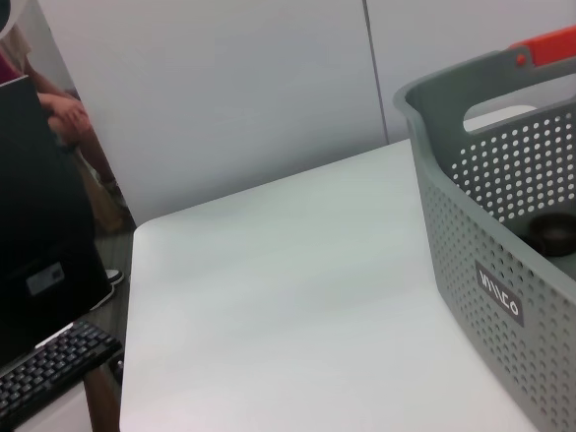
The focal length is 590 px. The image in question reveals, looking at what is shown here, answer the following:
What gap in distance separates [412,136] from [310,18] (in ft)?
1.293

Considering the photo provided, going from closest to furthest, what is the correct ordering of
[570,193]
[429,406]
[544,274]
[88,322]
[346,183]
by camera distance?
[544,274] < [429,406] < [570,193] < [346,183] < [88,322]

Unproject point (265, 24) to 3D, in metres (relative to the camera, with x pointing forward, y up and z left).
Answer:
(0.779, 0.249, 0.029)

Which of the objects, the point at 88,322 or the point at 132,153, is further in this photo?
the point at 88,322

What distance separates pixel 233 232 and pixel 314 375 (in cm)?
28.7

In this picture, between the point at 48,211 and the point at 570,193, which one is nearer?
the point at 570,193

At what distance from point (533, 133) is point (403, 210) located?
0.187 meters

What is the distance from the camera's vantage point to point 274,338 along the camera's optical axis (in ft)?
1.835

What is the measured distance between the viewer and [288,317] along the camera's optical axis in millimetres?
580

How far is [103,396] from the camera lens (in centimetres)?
91.3

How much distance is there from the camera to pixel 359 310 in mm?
561

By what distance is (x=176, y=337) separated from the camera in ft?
1.967

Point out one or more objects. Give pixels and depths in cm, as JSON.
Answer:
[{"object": "monitor", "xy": [17, 228], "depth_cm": 77.7}]

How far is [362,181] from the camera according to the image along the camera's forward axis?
0.782 meters

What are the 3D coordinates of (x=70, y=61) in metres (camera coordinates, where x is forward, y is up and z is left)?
(0.759, 0.195, 0.274)

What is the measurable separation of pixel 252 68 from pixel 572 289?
0.589m

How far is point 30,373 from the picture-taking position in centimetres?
91.4

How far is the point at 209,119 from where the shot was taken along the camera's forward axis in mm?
822
